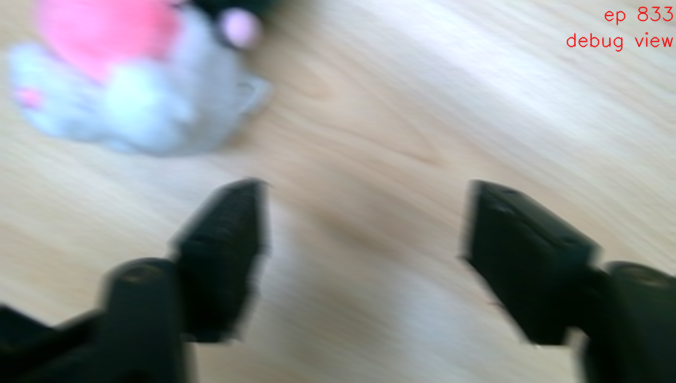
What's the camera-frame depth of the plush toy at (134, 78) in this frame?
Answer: The plush toy at (134, 78) is at a depth of 0.076 m.
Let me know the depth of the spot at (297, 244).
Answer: From the lens, the spot at (297, 244) is about 0.136 m away.
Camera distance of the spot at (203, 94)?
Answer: The distance between the camera and the spot at (203, 94) comes out to 0.091 m.
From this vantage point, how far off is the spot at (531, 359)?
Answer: Seen from the camera, the spot at (531, 359) lies at a depth of 0.142 m.
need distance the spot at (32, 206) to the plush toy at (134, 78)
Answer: A straight line from the spot at (32, 206) to the plush toy at (134, 78) would be 0.101 m long.
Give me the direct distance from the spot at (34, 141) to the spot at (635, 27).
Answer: The spot at (34, 141) and the spot at (635, 27) sit about 0.228 m from each other.
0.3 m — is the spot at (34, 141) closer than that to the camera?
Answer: Yes.
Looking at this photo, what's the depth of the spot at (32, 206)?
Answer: The depth of the spot at (32, 206) is 0.135 m.
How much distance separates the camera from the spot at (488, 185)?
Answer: The distance from the camera to the spot at (488, 185) is 0.095 m.
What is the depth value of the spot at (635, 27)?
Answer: The range from the camera to the spot at (635, 27) is 0.125 m.
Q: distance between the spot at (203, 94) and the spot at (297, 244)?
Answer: Measured point to point, the spot at (203, 94) and the spot at (297, 244) are 0.068 m apart.
